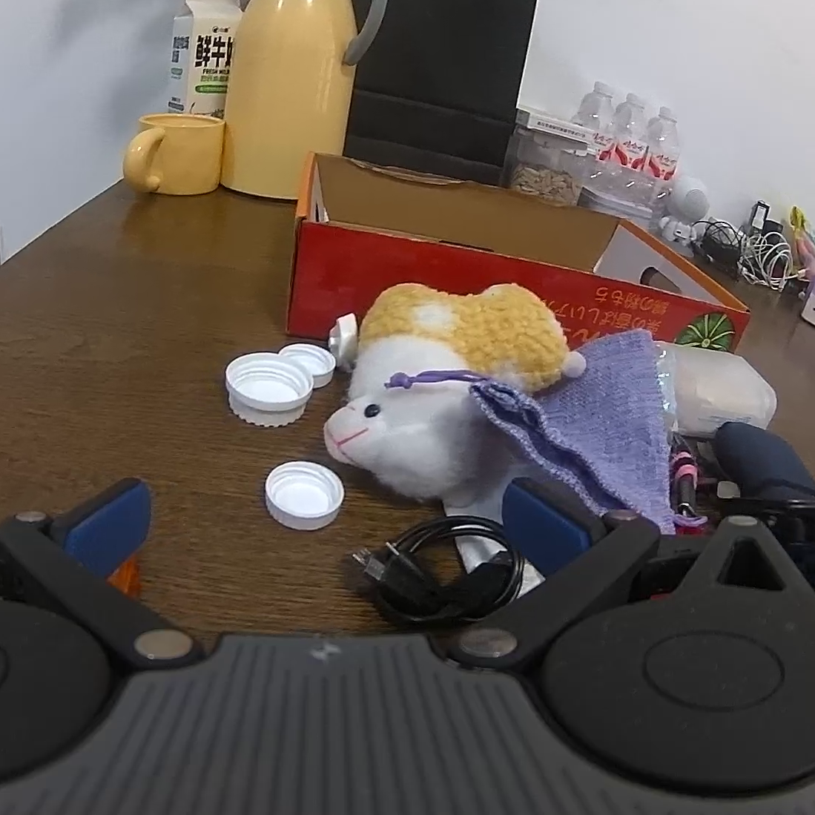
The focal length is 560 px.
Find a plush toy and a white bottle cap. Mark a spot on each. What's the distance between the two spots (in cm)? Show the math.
Plush toy: pixel (426, 400), depth ≈ 20.4 cm
White bottle cap: pixel (304, 495), depth ≈ 21.1 cm
Difference in the image plane ≈ 5.9 cm
Depth difference = 21.1 - 20.4 = 0.7 cm
Straight-line distance = √(difference in the image plane² + depth difference²) = √(5.9² + 0.7²) = 5.9 cm
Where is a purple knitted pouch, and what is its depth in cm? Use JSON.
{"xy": [598, 430], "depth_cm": 23.2}
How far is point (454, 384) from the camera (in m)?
0.205
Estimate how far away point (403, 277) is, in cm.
30.2
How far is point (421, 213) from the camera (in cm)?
51.1
